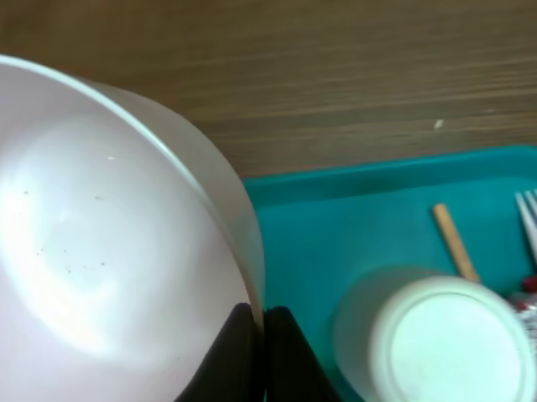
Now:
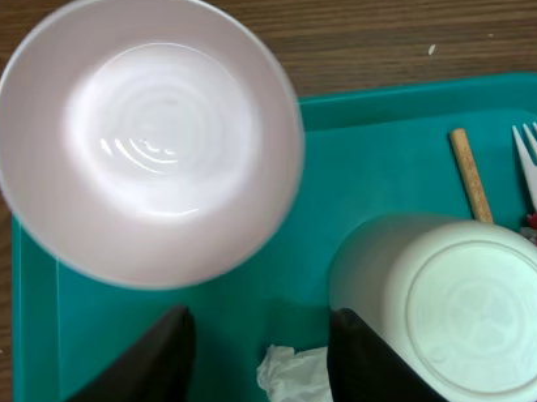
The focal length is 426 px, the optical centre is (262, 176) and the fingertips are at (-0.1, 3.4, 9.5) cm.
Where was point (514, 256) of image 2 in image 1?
[485, 309]
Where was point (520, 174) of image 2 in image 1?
[525, 238]
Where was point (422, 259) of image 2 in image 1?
[399, 310]
